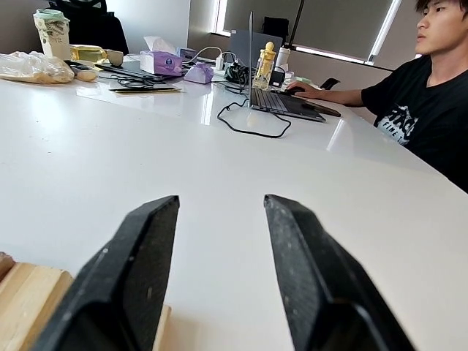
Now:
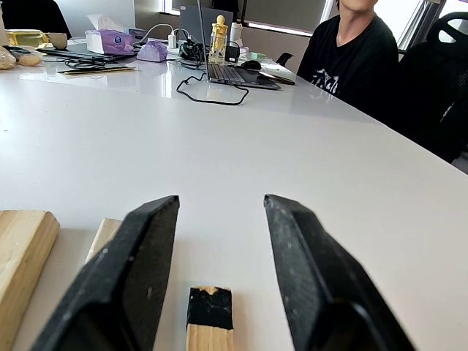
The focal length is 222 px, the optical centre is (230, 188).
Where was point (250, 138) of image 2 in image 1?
[287, 180]
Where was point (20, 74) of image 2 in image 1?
[75, 89]
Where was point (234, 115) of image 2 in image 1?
[271, 148]
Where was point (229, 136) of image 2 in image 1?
[265, 176]
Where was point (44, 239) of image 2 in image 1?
[53, 302]
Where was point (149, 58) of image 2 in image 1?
[195, 79]
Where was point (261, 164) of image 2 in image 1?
hidden
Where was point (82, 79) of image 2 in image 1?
[131, 98]
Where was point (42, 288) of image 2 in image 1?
out of view
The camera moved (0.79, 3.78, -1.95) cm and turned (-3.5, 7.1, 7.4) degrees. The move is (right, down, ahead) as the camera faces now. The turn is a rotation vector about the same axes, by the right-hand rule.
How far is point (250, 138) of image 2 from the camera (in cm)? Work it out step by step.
Same point in image 1: (287, 180)
Lens distortion: small
Corrected for the turn = (287, 180) rotated by (3.5, -7.1, -7.4) degrees = (256, 161)
Shift in y = 161 - 138 = 23 px
Pixels from centre = 161 - 188 = -27 px
Depth = (focal length * move down - pixels from centre * move ahead) / shift = (222 * 3.78 - (-27) * (-1.95)) / 23 = (839.16 - 52.65) / 23 = 786.51 / 23 = 34.2 cm
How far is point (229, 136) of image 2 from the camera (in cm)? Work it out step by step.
Same point in image 1: (265, 176)
Lens distortion: small
Corrected for the turn = (265, 176) rotated by (3.5, -7.1, -7.4) degrees = (235, 160)
Shift in y = 160 - 136 = 24 px
Pixels from centre = 160 - 188 = -28 px
Depth = (focal length * move down - pixels from centre * move ahead) / shift = (222 * 3.78 - (-28) * (-1.95)) / 24 = (839.16 - 54.6) / 24 = 784.56 / 24 = 32.7 cm
